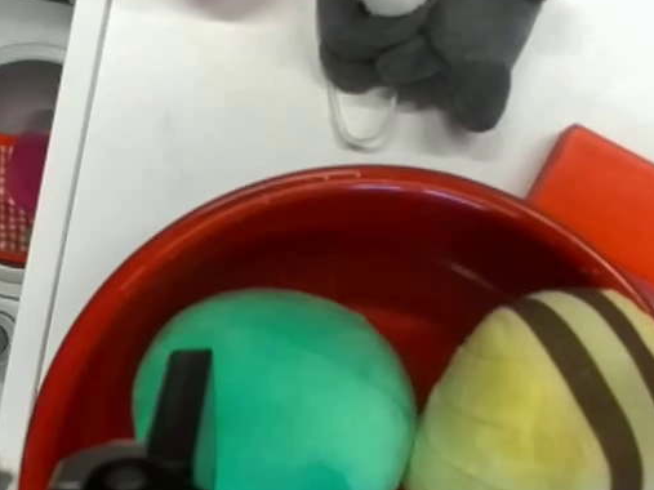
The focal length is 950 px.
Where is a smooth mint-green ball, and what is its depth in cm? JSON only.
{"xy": [310, 400], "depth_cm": 20.7}
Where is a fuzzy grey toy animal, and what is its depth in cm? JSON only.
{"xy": [430, 3], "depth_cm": 23.0}
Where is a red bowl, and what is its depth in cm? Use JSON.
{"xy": [390, 239], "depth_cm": 24.1}
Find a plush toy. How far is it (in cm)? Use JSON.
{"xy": [561, 439], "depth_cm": 18.1}
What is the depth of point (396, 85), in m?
0.259
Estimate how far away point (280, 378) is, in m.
0.208
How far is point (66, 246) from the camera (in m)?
0.267
